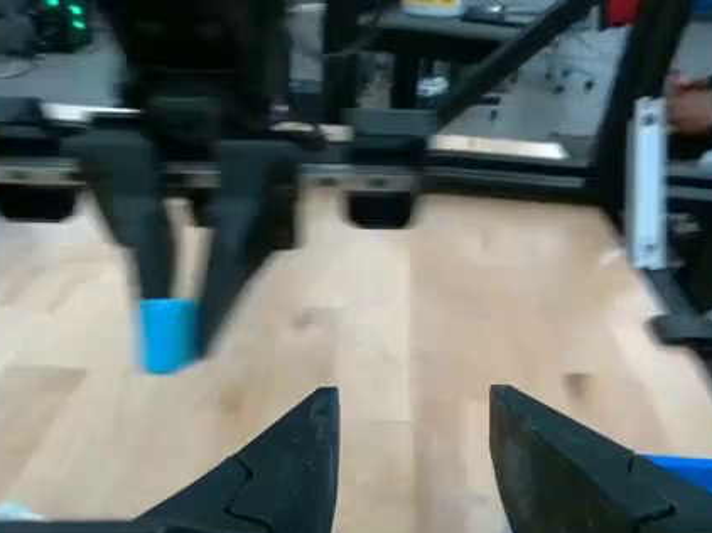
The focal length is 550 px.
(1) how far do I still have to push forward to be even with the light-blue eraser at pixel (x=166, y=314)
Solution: ~0.053 meters
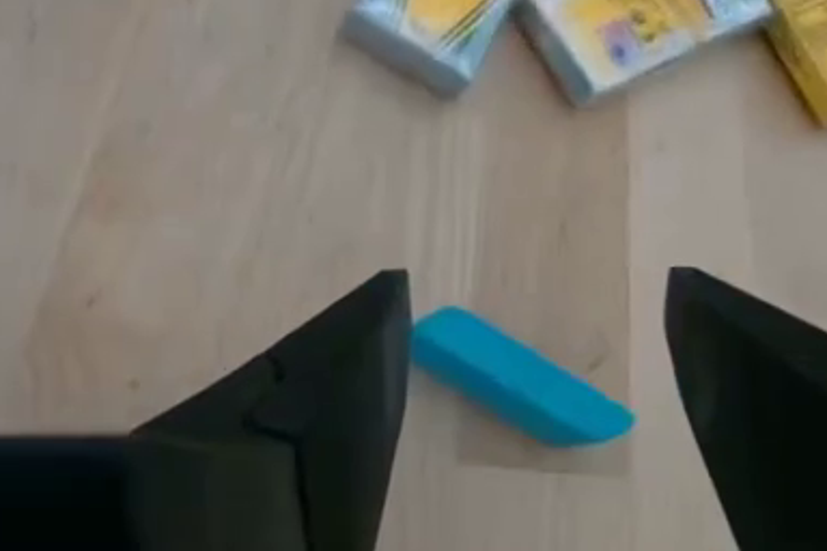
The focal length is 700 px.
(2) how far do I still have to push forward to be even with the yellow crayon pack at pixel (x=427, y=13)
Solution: ~0.101 meters
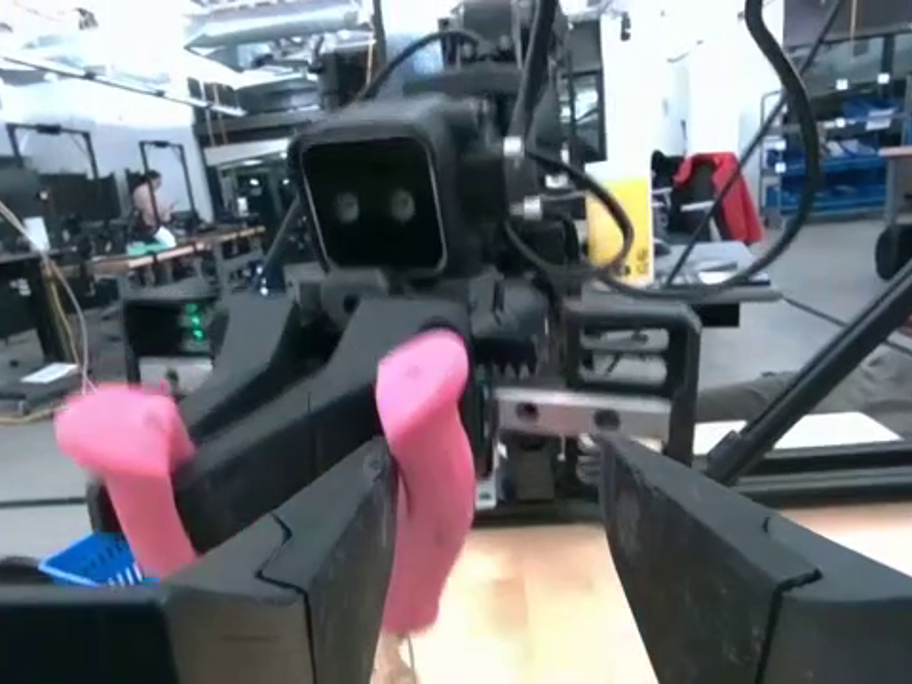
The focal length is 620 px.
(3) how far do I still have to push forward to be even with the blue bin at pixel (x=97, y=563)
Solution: ~0.263 meters
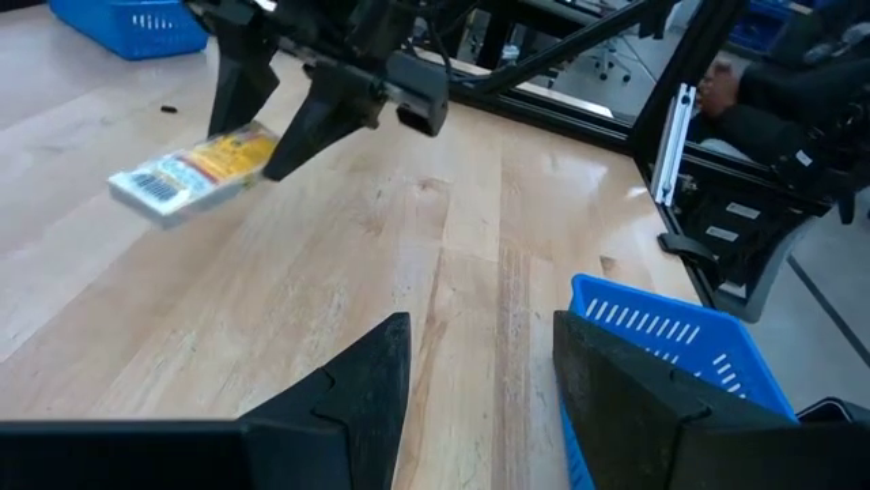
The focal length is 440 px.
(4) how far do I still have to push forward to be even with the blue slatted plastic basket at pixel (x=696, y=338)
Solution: ~0.143 meters
